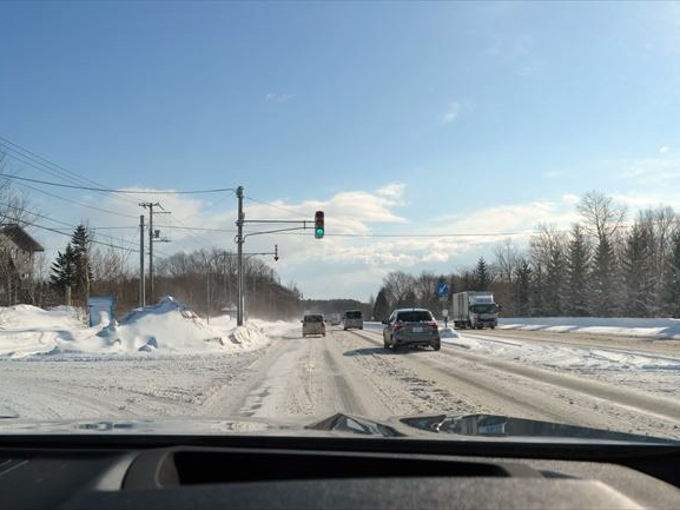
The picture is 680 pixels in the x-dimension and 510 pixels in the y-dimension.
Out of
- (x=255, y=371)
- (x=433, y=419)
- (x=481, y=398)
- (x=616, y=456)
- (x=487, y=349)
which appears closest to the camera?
(x=616, y=456)

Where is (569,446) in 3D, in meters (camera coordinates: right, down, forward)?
(0.96, 0.81, 2.61)

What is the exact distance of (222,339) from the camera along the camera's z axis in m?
28.9

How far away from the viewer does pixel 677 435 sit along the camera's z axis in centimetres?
786

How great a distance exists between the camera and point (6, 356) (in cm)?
2306

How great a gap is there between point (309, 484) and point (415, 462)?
0.58m

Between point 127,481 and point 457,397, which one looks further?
point 457,397

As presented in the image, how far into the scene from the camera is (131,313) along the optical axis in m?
30.2

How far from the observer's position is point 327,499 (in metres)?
1.75

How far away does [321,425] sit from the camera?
10.9 ft

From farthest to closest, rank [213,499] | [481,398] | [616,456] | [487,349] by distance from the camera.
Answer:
[487,349] → [481,398] → [616,456] → [213,499]

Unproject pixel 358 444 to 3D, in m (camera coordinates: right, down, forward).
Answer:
(0.08, 0.79, 2.57)

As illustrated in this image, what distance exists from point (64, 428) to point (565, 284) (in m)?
79.7

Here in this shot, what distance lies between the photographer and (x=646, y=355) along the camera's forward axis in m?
20.8

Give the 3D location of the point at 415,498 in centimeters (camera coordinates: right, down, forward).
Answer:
(21, 70, 177)

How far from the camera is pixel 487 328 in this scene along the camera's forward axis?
5924 centimetres

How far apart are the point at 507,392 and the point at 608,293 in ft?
212

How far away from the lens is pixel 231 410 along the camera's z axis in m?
10.5

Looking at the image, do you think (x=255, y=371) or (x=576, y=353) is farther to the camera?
(x=576, y=353)

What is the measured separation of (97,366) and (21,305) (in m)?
39.4

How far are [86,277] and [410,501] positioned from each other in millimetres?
67830

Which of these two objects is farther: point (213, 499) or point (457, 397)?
point (457, 397)

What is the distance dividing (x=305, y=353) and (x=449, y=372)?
1015 centimetres
